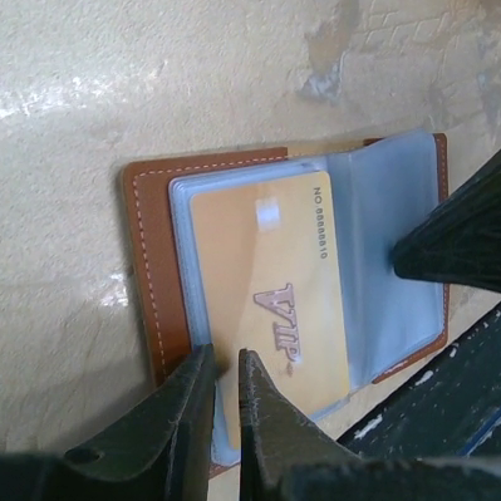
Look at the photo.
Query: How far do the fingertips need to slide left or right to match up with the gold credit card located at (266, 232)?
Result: right: 13 millimetres
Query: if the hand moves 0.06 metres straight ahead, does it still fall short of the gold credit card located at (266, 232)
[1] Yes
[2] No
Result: [2] No
